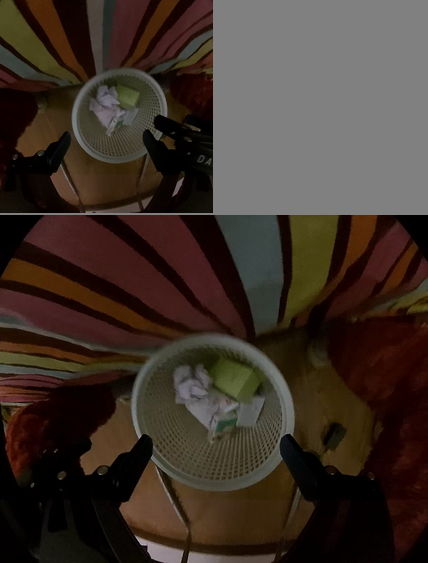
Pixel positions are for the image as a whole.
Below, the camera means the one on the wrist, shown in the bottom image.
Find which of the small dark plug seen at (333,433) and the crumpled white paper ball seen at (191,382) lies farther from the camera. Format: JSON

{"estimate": "small dark plug"}

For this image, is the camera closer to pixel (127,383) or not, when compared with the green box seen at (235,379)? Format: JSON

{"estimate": false}

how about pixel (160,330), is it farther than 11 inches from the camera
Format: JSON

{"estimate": false}

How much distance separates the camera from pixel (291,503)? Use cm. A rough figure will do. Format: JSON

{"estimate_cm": 46}

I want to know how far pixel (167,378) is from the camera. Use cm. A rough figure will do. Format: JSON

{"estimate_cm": 29}

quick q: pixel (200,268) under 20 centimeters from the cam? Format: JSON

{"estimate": true}

